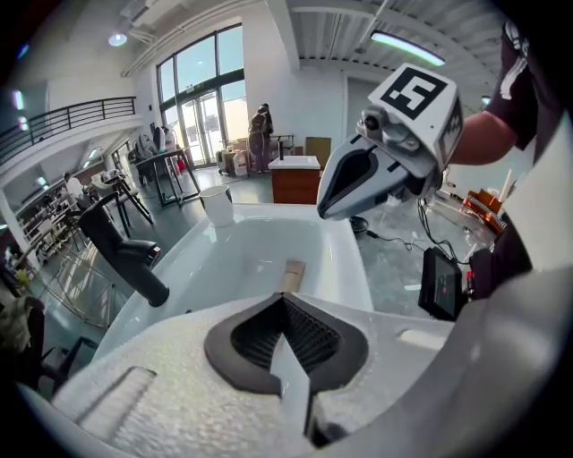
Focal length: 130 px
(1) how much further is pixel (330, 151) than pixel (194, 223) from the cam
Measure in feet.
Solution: roughly 5.7 ft
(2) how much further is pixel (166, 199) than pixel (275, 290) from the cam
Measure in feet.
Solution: roughly 5.0 ft
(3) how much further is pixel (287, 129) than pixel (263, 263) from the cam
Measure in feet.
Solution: roughly 8.3 ft
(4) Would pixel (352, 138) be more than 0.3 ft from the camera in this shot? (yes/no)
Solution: yes
